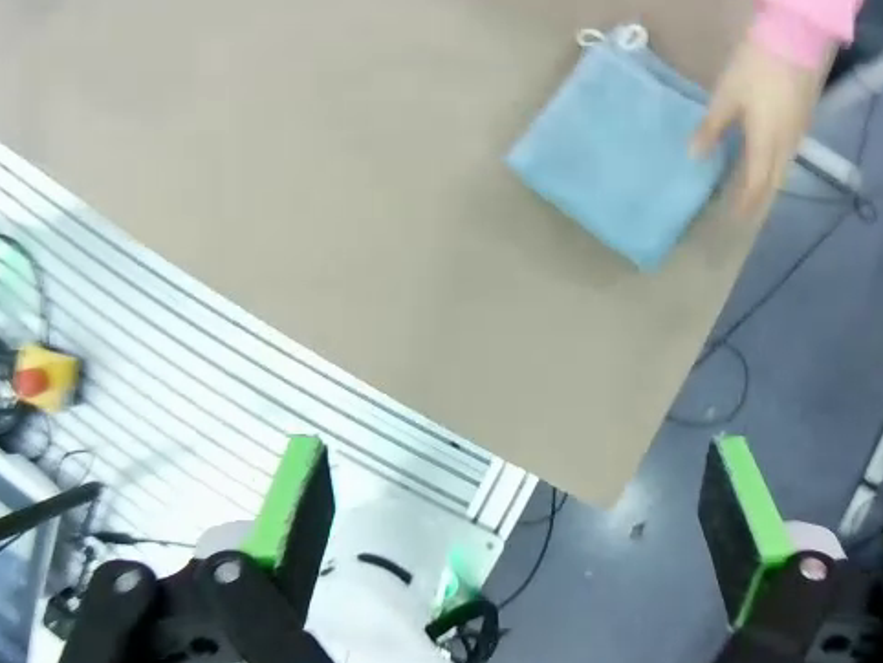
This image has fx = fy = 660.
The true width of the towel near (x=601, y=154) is 0.179m.
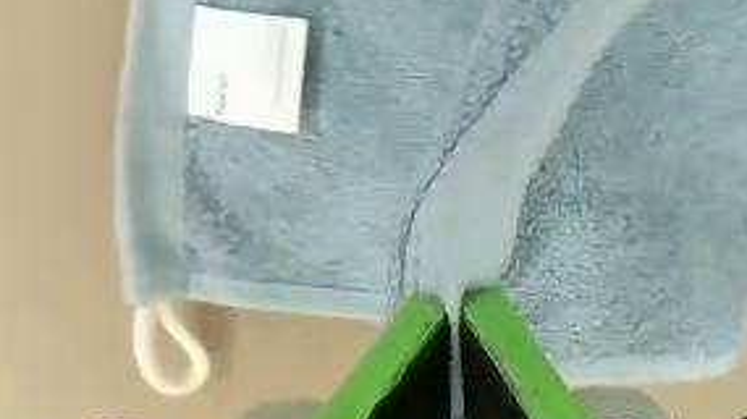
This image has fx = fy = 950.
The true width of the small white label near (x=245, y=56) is 0.031m.
